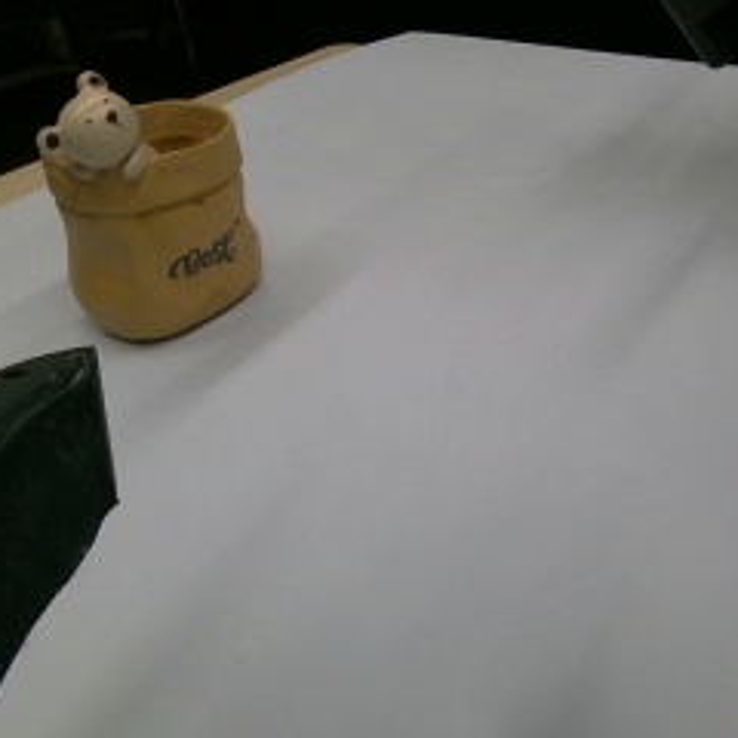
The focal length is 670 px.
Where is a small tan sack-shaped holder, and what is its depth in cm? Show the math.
Position in the image: (164, 241)
Endpoints: (128, 103), (182, 330)
Span in pixels = sqrt((182 - 128)^2 + (330 - 103)^2) = 233 px
Physical span: about 9.2 cm
Distance from the camera = focal length * physical span / span in pixels = 670 * 9.2 / 233 = 26.5 cm
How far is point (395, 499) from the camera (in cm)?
21.6
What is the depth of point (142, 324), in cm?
27.7
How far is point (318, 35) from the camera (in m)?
1.345
